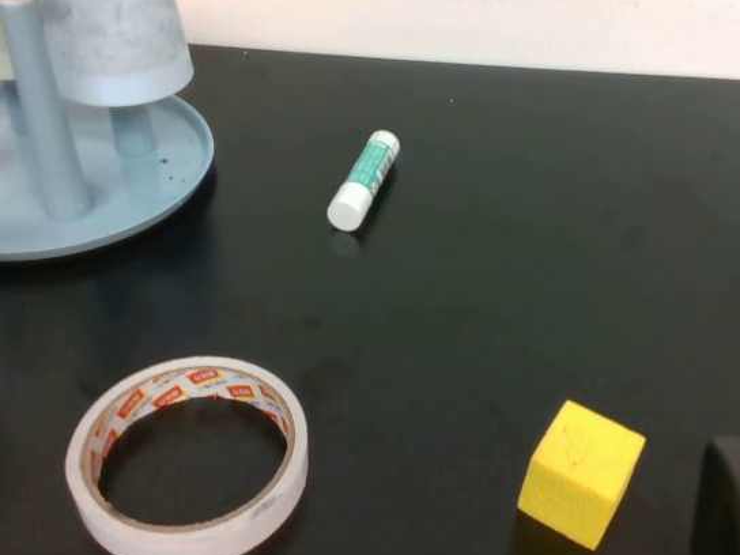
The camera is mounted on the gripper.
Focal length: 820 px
From this photo, how wide is the yellow cube @ (581, 475) (cm)? Round it. Tell me briefly. -> 4 centimeters, roughly.
